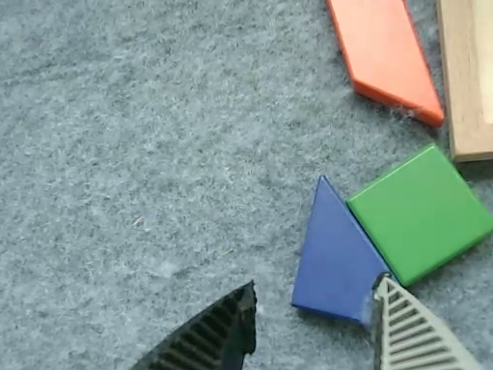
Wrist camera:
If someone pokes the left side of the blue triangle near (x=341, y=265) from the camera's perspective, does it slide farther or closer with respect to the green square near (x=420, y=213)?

closer

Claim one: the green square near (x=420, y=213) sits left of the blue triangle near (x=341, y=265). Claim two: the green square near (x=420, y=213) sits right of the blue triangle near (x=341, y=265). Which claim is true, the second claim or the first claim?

the second claim

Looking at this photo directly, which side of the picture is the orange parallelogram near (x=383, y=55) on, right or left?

right

